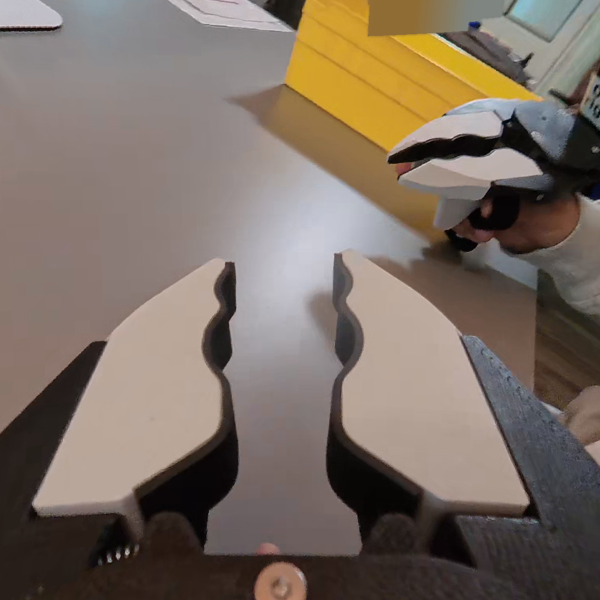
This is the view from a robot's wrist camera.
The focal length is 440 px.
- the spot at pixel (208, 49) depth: 497 millimeters
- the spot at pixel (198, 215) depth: 282 millimeters
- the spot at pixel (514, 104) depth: 326 millimeters
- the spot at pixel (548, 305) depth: 2264 millimeters
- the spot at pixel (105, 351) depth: 89 millimeters
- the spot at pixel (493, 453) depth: 71 millimeters
